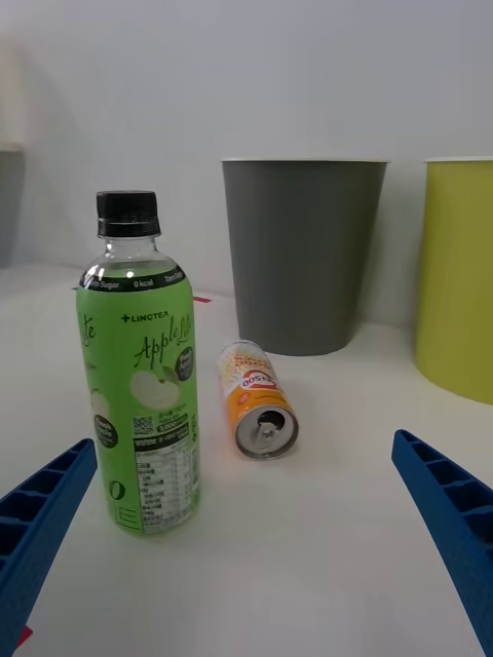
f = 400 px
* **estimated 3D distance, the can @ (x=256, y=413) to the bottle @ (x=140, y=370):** 124 millimetres
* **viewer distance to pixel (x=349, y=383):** 440 millimetres
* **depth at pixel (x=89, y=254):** 854 millimetres
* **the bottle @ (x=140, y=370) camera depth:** 208 millimetres
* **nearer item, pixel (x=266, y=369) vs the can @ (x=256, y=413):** The can @ (x=256, y=413)
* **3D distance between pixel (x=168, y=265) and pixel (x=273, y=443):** 177 millimetres
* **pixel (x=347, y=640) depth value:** 199 millimetres
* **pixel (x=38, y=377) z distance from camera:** 446 millimetres
